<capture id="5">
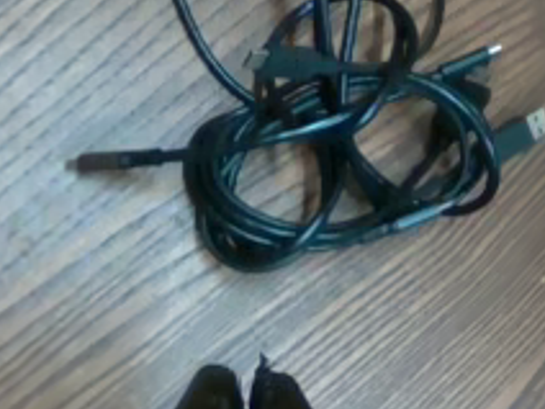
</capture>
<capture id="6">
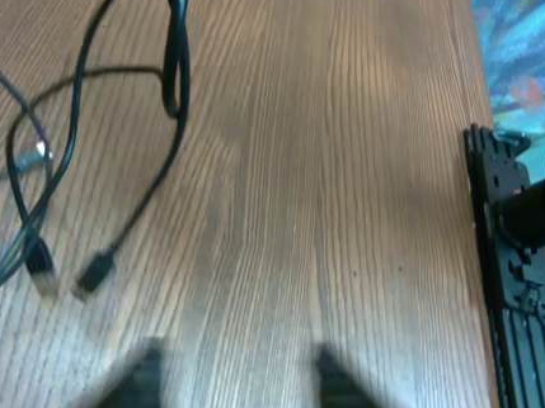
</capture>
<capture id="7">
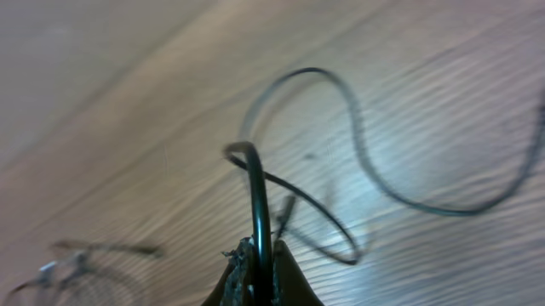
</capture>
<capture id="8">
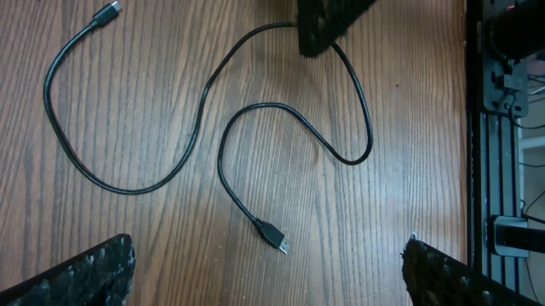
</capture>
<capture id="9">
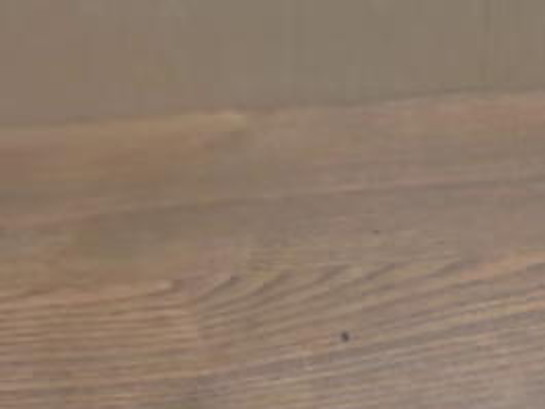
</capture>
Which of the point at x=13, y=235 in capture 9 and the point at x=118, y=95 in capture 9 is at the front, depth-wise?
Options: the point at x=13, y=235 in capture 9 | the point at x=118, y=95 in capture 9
the point at x=13, y=235 in capture 9
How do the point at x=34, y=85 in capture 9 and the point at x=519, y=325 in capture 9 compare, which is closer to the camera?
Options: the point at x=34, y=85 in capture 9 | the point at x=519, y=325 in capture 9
the point at x=519, y=325 in capture 9
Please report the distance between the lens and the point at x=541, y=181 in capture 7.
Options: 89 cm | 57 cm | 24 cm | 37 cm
24 cm
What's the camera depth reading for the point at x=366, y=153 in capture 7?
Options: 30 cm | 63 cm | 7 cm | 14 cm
30 cm
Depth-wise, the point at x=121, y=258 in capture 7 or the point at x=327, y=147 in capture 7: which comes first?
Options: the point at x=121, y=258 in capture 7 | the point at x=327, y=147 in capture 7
the point at x=327, y=147 in capture 7
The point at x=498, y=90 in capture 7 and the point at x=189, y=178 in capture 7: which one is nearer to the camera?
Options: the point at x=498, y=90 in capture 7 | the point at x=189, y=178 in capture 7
the point at x=498, y=90 in capture 7
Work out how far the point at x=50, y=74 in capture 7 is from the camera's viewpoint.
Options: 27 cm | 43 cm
43 cm
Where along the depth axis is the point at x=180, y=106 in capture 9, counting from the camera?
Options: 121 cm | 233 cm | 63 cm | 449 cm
63 cm
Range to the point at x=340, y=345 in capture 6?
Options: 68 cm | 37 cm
37 cm
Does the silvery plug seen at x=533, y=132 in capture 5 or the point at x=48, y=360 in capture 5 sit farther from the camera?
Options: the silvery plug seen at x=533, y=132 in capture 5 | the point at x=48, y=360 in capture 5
the silvery plug seen at x=533, y=132 in capture 5
